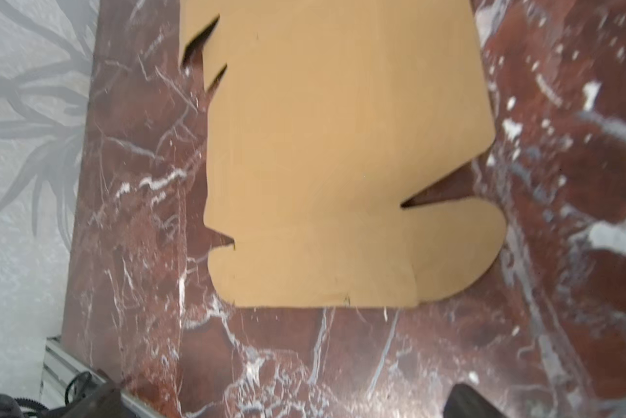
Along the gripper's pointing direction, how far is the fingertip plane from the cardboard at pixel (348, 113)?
15.8 centimeters

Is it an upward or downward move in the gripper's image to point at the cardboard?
up

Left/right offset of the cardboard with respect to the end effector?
right: 4.8 centimeters

